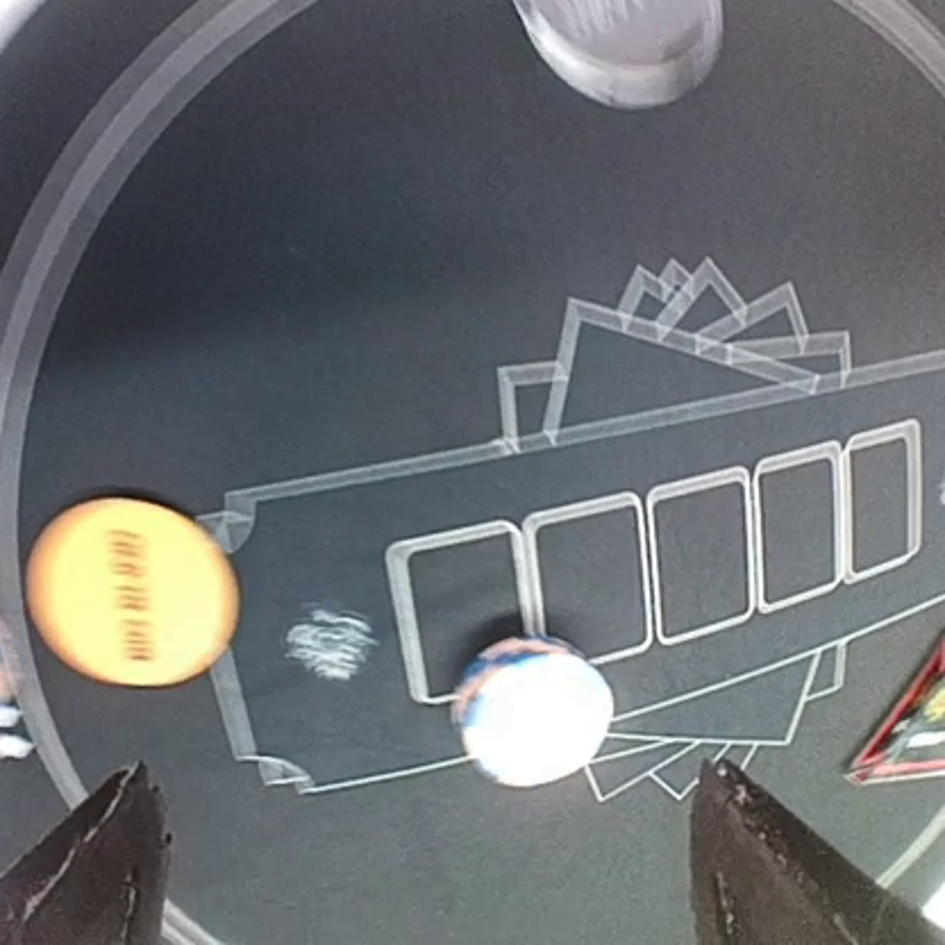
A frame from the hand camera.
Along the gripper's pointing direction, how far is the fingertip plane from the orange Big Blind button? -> approximately 8.4 cm
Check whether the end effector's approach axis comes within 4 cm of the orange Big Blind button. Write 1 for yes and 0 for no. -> 0
